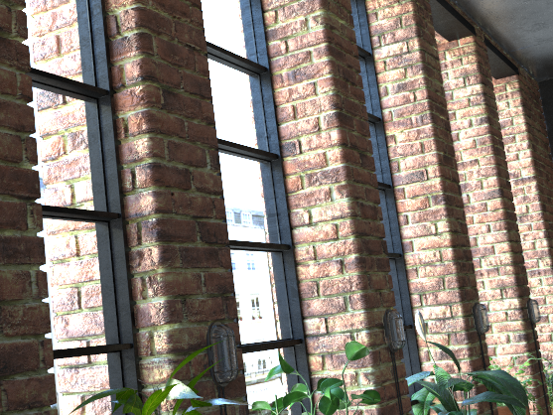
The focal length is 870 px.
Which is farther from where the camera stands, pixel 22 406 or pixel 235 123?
pixel 235 123

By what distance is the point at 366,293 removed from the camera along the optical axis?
10.2 ft

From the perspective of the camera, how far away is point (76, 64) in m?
2.10

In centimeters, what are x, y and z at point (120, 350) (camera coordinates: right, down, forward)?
(-37, 34, 206)

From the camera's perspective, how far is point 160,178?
6.83 ft

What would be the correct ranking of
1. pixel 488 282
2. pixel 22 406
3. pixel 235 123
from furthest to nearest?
pixel 488 282 → pixel 235 123 → pixel 22 406

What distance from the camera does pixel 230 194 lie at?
2.98 metres

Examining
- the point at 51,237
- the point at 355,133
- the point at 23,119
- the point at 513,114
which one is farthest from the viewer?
the point at 513,114

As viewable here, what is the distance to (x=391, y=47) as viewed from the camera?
4.43 metres

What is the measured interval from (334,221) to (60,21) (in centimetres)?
143

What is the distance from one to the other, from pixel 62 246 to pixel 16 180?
1.10ft

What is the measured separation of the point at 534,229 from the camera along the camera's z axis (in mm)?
6434

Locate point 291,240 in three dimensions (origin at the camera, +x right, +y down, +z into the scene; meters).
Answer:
(0.05, 0.12, 3.23)

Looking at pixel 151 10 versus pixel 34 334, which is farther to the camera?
pixel 151 10

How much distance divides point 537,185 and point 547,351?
118 cm

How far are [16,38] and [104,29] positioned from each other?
0.46 metres

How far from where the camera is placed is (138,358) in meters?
2.05

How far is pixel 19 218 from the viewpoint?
1.62 meters

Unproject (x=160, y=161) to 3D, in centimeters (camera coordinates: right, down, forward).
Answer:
(-28, -11, 211)

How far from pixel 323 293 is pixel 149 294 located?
1.22m

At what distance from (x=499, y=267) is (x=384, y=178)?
1328 millimetres

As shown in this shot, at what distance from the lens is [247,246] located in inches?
116

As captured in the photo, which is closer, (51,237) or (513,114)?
(51,237)
